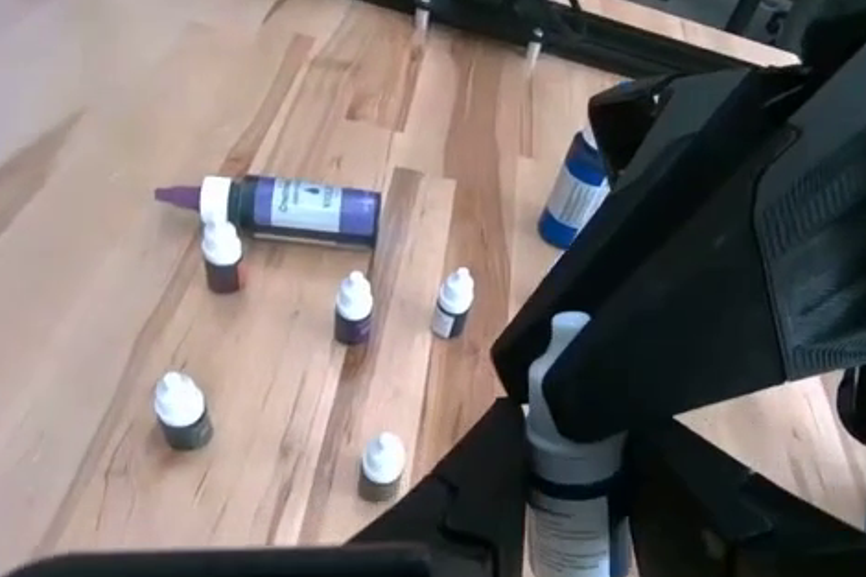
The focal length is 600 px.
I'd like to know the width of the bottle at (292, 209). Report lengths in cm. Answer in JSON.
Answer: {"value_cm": 3.4}
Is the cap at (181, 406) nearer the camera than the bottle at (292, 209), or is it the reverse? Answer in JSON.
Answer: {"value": "cap"}
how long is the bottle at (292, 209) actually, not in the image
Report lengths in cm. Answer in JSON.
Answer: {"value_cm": 12.3}
